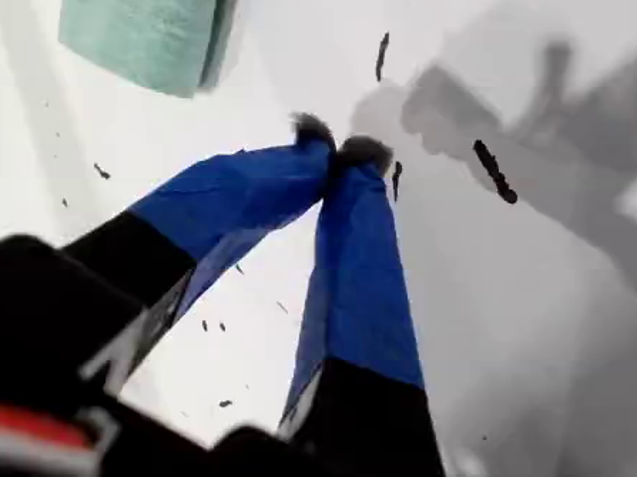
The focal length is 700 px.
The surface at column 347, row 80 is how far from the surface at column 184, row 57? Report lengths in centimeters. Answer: Roughly 5.7 centimeters.
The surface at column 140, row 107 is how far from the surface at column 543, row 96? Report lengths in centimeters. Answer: Roughly 14.7 centimeters.
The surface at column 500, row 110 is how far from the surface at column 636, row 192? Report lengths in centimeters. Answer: Roughly 3.2 centimeters.
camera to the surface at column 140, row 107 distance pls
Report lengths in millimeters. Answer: It's about 240 millimeters away.
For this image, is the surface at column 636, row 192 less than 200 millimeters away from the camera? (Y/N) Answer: Y.
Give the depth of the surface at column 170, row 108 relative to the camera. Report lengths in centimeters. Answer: Somewhere near 22.9 centimeters.
